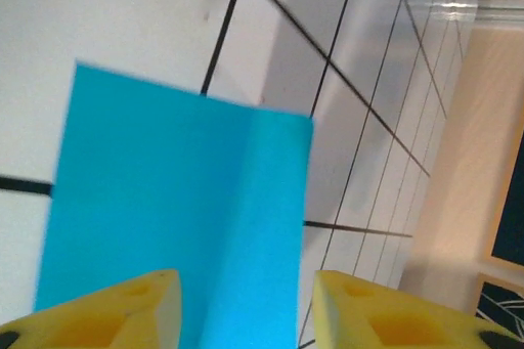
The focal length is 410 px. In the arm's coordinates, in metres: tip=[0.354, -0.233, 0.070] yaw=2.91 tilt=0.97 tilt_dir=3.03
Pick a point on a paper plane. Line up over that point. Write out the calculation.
Paper plane: pixel (179, 201)
Going straight down, the gripper lands at: (84, 212)
Offset right in the picture ~ 0.040 m
Offset up in the picture ~ -0.013 m, after correcting for the viewing angle (in raw pixels, the point is above the landing spot)
Picture right, in the arm's axes = (cos(yaw), sin(yaw)) = (cos(2.91), sin(2.91)) = (-0.973, 0.230)
Picture up, in the arm's axes = (-sin(yaw), cos(yaw)) = (-0.230, -0.973)
Move = offset right * picture right + offset up * picture up = 0.040 * (-0.973, 0.230) + (-0.013) * (-0.230, -0.973) = (-0.036, 0.022) m
Target = tip + move = (0.354, -0.233) + (-0.036, 0.022) = (0.318, -0.211) m
Distance to move = sqrt((-0.036)**2 + 0.022**2) = 0.042 m
Already lined up (within 0.02 m)? 0.042 >= 0.02, so no
